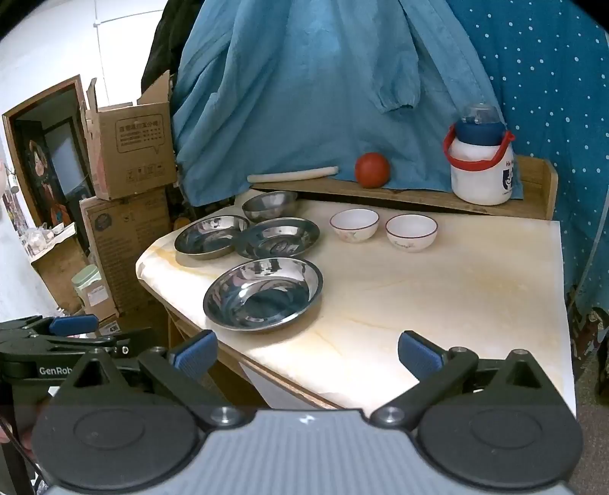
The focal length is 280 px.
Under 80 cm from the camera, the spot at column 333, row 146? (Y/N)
Y
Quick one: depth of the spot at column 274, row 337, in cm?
32.2
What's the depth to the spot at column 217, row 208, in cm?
71.2
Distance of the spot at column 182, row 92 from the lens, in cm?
51.4
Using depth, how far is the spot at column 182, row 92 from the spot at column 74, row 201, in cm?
380.1
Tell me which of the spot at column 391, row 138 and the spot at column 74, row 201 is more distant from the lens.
spot at column 74, row 201
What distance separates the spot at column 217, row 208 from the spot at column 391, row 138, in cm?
46.7
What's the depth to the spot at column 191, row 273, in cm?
46.9
